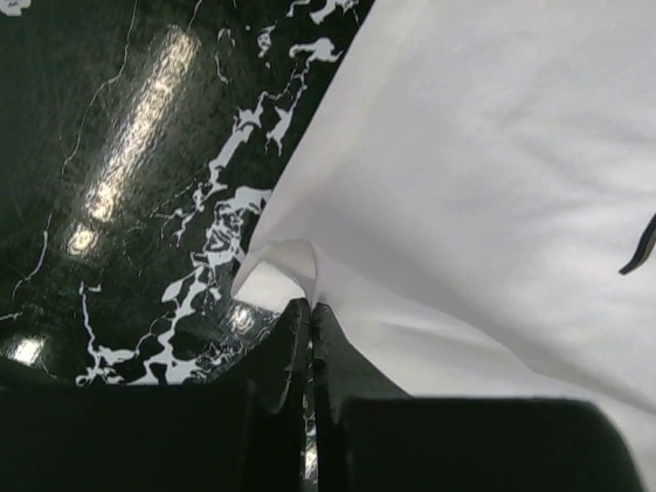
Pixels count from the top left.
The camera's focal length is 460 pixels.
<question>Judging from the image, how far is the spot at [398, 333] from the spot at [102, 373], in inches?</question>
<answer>Around 7.0 in, point to point.</answer>
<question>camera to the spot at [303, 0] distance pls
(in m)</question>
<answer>The depth is 0.202 m.</answer>
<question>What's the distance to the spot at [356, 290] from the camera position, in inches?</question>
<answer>I'd say 10.5 in.</answer>
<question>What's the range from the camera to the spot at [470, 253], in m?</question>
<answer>Roughly 0.256 m from the viewpoint.</answer>
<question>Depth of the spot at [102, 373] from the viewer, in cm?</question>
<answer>That's 25.6 cm.</answer>
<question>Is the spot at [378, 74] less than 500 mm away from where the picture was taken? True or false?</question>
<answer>True</answer>
